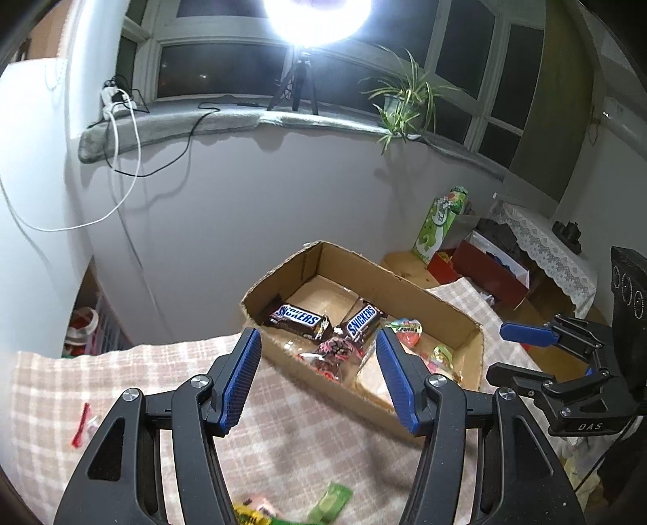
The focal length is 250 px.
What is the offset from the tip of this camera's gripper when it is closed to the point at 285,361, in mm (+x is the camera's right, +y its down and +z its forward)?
(-32, 53, 91)

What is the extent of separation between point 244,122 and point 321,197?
0.942ft

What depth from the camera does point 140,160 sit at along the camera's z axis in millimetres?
392

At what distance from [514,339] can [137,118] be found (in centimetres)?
68.6

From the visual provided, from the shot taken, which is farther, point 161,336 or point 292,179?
point 161,336

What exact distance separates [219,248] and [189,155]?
26.2 centimetres

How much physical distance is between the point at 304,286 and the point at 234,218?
336 mm

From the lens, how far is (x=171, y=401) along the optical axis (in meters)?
0.063

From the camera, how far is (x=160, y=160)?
16.47 inches

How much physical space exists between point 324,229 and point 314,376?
1.828 feet

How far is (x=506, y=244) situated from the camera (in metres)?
0.857

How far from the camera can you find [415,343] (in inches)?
11.03

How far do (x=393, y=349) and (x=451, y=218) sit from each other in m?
0.827

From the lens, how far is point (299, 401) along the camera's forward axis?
226 millimetres

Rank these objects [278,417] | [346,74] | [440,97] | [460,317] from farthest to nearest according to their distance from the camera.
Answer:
[440,97] > [346,74] > [460,317] > [278,417]

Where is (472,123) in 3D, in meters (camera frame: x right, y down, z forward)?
(1.286, -1.210, 1.520)

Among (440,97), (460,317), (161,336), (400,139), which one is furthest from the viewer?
(440,97)

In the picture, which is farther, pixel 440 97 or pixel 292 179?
pixel 440 97

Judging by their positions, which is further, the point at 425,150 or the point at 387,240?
the point at 387,240

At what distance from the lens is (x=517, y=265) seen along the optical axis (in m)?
0.724

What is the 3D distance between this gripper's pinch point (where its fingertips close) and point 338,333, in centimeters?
15.5

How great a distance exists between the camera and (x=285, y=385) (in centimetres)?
23.7

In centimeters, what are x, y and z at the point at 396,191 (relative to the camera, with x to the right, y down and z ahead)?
(24.3, -24.3, 72.8)

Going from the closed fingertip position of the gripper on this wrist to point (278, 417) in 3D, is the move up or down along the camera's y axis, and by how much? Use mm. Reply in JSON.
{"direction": "down", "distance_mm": 110}

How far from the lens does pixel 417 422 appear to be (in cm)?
5.8

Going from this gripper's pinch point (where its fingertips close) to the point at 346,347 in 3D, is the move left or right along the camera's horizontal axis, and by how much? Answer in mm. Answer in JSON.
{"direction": "right", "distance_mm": 29}

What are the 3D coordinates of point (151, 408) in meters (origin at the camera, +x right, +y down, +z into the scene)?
(-0.058, 0.048, 0.061)
